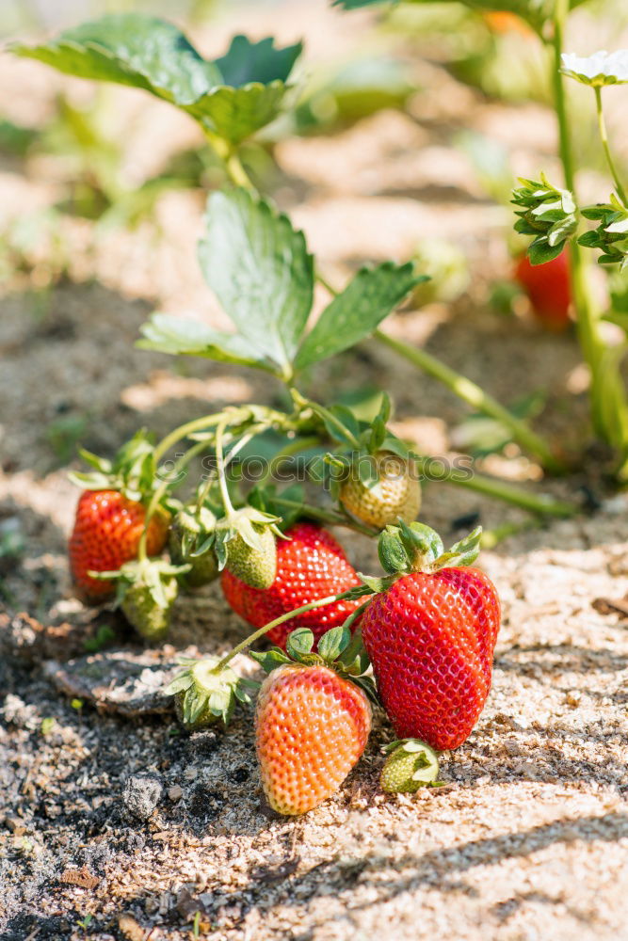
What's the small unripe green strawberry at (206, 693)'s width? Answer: 1.6 centimetres.
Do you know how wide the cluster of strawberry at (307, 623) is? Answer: 9.9 centimetres.
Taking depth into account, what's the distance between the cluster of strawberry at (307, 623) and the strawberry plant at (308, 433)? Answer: 6.0 centimetres.
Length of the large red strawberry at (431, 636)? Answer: 4.9 centimetres.
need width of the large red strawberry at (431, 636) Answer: 2.9 centimetres.
